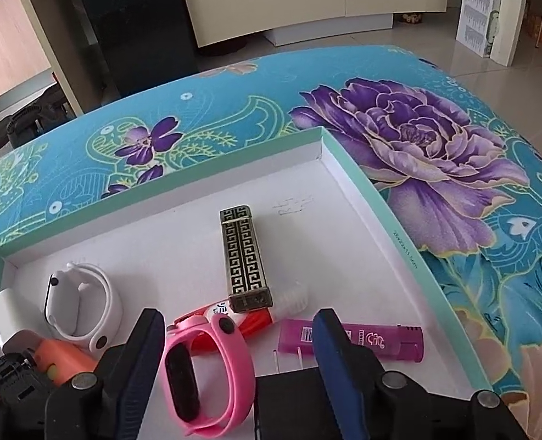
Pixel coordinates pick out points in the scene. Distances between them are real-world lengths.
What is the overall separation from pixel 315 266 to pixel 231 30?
3.975ft

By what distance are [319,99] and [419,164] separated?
0.12 meters

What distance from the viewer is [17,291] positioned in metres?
0.22

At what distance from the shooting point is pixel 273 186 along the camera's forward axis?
0.25 m

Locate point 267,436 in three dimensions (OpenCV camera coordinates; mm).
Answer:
(1, 96, 127)

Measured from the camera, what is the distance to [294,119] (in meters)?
0.30

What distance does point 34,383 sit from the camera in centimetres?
13.6

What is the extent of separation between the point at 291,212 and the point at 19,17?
4.480 feet

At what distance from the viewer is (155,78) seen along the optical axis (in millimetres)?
1140

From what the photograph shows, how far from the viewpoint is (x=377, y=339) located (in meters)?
0.17

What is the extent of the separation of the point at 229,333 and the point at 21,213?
0.27 metres

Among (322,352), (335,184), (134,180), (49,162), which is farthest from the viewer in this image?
(49,162)

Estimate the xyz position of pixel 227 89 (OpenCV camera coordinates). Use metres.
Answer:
(-0.043, -0.137, 0.333)

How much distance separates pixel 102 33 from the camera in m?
0.94

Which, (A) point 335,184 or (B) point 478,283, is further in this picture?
(A) point 335,184

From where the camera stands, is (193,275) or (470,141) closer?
(193,275)

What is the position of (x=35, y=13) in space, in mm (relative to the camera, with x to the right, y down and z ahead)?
(-589, -550, 588)

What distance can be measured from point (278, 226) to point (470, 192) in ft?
0.51

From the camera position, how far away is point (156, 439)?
5.91 inches

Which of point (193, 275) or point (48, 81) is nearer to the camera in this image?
point (193, 275)

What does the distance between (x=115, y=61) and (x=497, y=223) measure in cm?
124.0

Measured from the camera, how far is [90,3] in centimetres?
83.3

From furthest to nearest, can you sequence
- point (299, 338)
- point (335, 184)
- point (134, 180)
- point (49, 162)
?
point (49, 162), point (134, 180), point (335, 184), point (299, 338)
